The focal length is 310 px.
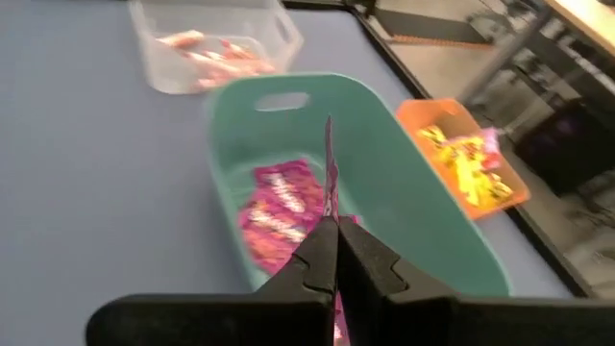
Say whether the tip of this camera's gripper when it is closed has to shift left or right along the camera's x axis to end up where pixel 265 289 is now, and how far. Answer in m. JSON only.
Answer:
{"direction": "left", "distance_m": 0.019}

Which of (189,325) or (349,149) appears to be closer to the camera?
(189,325)

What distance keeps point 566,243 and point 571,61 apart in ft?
4.06

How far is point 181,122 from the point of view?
14.53 inches

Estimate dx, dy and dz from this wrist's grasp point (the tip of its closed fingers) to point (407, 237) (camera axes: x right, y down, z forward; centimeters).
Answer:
(9.1, 4.8, 21.6)

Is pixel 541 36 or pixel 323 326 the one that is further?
pixel 541 36

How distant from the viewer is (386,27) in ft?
8.60

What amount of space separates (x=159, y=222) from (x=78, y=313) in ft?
0.30

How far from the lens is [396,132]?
32.1cm

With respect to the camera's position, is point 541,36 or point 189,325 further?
point 541,36

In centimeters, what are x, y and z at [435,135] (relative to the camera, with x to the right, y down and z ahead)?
(20.3, -6.2, 50.3)

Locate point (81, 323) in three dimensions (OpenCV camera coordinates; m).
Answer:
(-0.175, 0.114, 0.236)

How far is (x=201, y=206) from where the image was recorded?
0.32 m

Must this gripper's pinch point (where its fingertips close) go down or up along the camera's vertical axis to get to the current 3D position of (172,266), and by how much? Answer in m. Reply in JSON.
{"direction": "down", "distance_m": 0.065}

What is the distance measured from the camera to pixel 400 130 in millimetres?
317

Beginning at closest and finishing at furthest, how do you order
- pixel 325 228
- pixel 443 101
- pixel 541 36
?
1. pixel 325 228
2. pixel 443 101
3. pixel 541 36

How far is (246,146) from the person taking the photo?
1.106 ft

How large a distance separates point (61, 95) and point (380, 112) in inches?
13.56

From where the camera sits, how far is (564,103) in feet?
6.67

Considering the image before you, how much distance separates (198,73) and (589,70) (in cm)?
260.5

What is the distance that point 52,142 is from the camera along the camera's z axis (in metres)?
0.30

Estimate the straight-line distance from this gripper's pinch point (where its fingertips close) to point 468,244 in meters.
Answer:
0.21

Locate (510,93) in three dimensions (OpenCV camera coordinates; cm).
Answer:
(168.2, -67.7, 259.3)

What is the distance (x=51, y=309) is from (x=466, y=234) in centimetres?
34.0

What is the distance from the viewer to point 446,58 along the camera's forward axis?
105.25 inches

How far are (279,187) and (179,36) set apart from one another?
253mm

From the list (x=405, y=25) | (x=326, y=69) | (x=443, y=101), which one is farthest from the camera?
(x=405, y=25)
